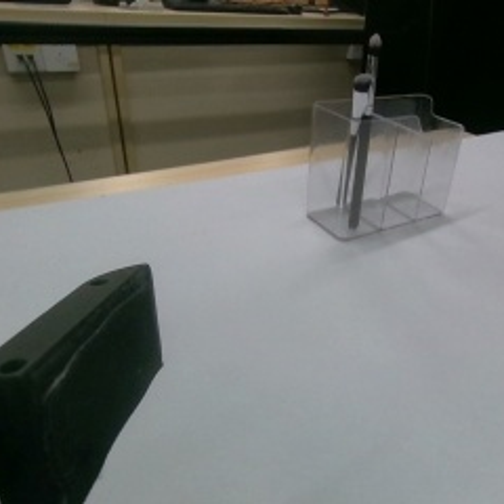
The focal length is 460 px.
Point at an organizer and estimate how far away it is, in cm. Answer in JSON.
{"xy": [412, 139], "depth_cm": 36.4}
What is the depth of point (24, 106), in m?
1.217
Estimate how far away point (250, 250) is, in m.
0.354
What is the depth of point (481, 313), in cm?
30.9
